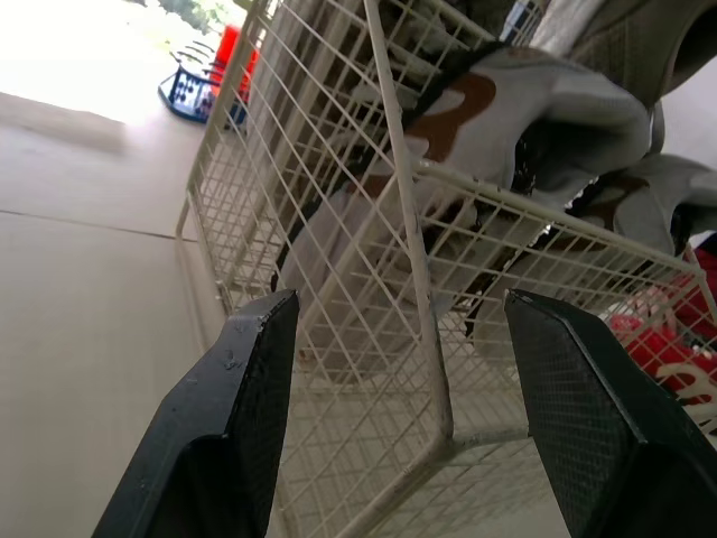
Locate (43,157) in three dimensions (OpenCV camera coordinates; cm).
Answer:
(-20.9, -7.2, 28.4)

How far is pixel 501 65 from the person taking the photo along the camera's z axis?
15.9cm

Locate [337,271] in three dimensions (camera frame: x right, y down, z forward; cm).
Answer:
(-0.9, 0.1, 16.3)

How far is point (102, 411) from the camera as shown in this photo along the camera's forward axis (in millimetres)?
176

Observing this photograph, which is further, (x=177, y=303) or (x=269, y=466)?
(x=177, y=303)

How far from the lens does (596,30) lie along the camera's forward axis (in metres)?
0.238

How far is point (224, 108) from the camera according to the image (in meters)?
0.232

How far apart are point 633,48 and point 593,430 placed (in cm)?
24.5

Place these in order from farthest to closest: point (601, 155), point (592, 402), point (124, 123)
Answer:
point (124, 123)
point (601, 155)
point (592, 402)

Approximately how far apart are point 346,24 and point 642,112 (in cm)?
11.7

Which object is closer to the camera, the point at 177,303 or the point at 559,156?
the point at 559,156

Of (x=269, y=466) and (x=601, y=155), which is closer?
(x=269, y=466)

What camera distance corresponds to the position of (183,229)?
29.2 centimetres

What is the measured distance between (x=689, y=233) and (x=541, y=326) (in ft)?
0.735

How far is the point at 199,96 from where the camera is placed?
1.457ft

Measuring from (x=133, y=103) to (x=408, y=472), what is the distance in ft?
1.407

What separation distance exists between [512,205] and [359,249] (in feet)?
0.183

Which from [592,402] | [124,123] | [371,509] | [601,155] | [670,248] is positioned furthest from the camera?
[124,123]

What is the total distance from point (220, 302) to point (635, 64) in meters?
0.261

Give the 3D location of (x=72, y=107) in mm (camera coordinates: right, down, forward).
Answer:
(-233, -129, 349)

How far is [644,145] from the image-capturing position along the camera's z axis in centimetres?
16.8

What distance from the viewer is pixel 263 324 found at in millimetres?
75

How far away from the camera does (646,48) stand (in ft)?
0.760
